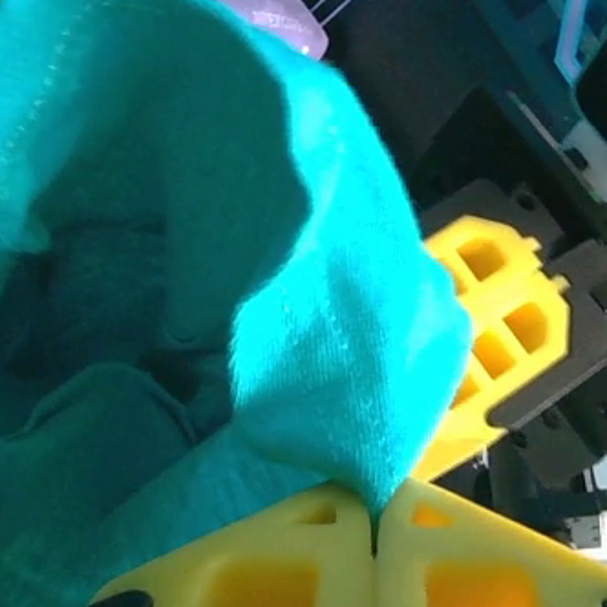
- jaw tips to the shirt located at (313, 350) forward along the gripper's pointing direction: 1 cm
